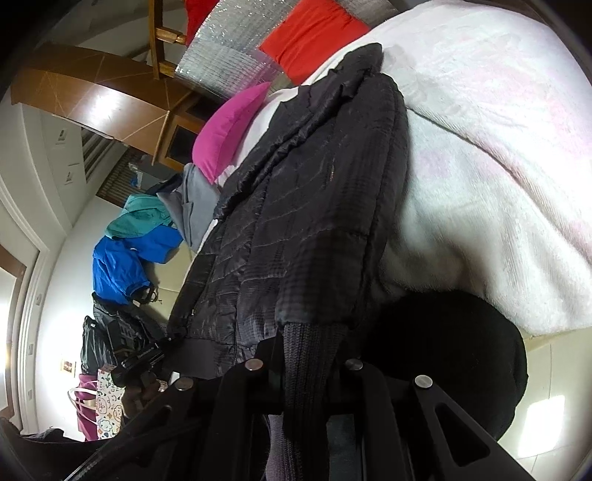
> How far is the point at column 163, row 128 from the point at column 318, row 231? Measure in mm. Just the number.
1259
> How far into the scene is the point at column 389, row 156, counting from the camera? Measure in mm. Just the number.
124
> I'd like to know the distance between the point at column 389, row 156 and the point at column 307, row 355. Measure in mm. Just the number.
122
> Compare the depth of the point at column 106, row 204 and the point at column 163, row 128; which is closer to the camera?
point at column 163, row 128
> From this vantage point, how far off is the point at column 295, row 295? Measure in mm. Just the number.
94
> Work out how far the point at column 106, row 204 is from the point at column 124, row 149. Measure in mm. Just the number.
1090
